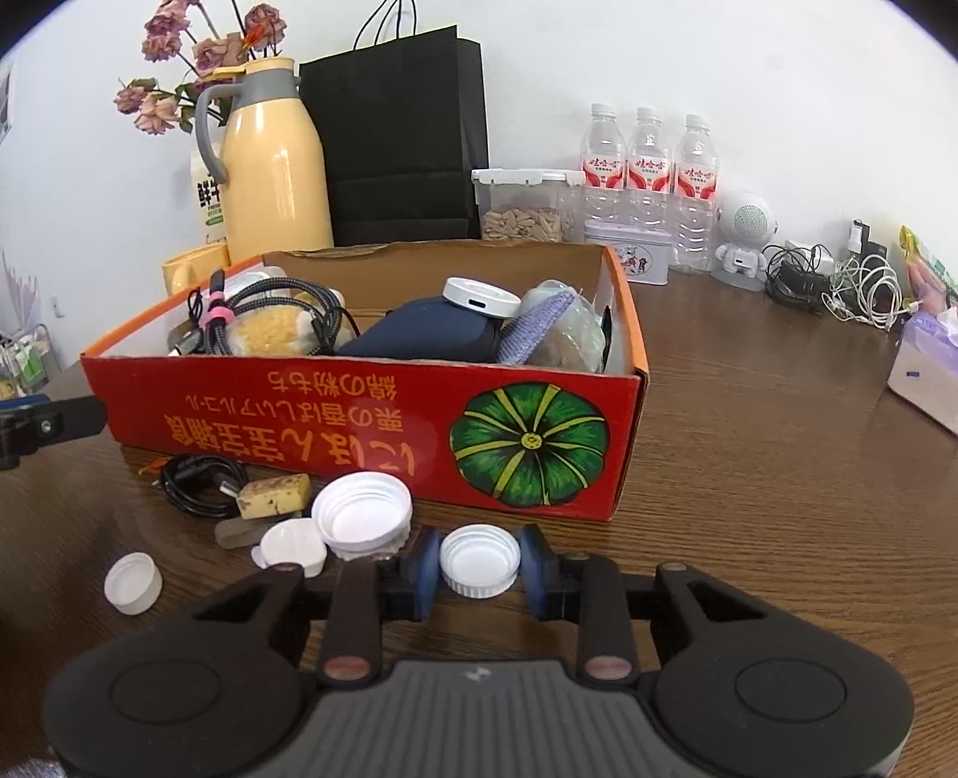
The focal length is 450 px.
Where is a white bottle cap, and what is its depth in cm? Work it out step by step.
Location: (479, 560)
Edges: (479, 523), (479, 599)
Span in pixels = 599 − 523 = 76 px
Actual span ≈ 2.3 cm
Distance = focal length × actual span ÷ span in pixels = 450 × 2.3 ÷ 76 = 13.6 cm
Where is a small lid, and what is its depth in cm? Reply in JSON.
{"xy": [294, 548], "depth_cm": 15.5}
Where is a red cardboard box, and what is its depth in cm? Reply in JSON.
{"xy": [300, 407], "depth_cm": 17.8}
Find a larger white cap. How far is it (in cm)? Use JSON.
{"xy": [363, 509], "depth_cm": 16.4}
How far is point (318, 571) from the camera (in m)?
0.150
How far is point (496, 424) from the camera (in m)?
0.163
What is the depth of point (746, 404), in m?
0.261
